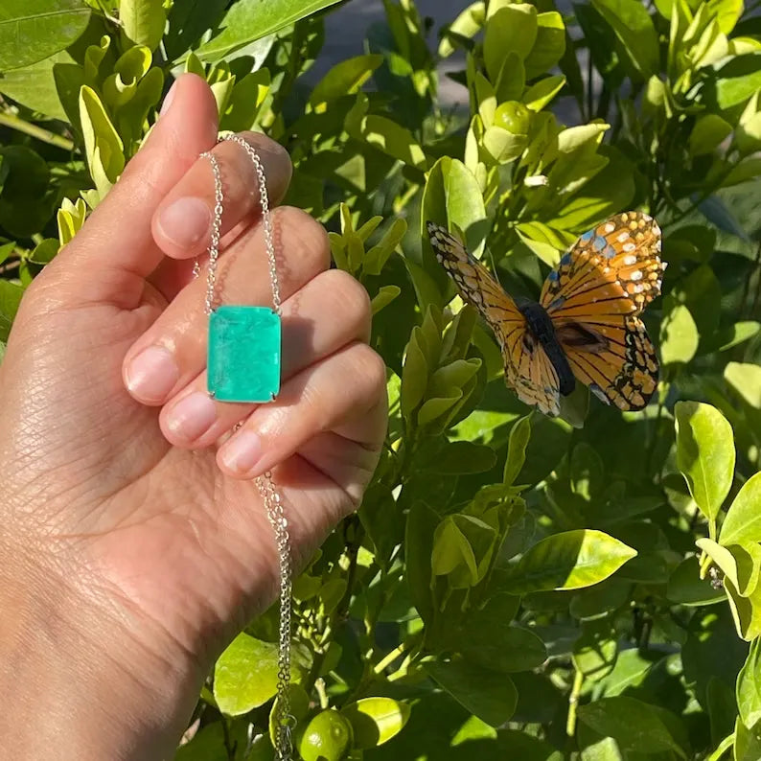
Depth-wise, of the green gemstone at pixel [243, 354] and the butterfly, the nearer is the green gemstone.
The distance from the camera to the spot at pixel [85, 586] is 37 centimetres.
From the butterfly at pixel [573, 315] to the green gemstone at pixel [243, 354] it is 15 centimetres.
The direct distance between the spot at pixel [622, 231] and the spot at pixel [85, 586] works out to 18 centimetres.
Of the spot at pixel [622, 231] and the spot at pixel [346, 315], the camera is farther from the spot at pixel [622, 231].
The actual distance between the spot at pixel [346, 315] and the spot at pixel [394, 463] is close to 5 centimetres.
